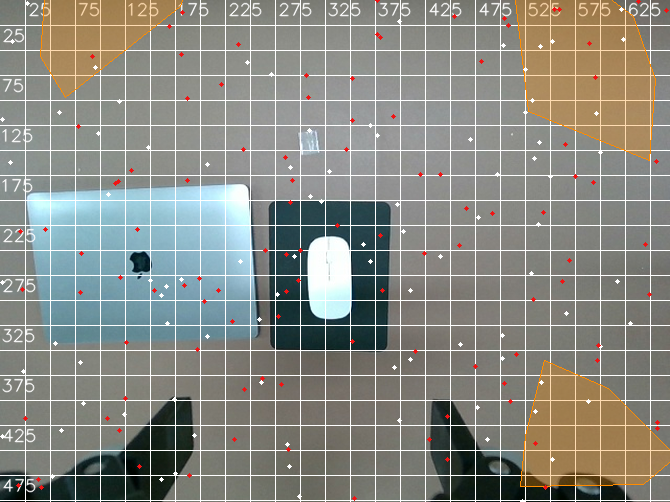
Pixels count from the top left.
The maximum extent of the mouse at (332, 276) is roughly 110 mm.
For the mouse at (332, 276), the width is 57 mm.
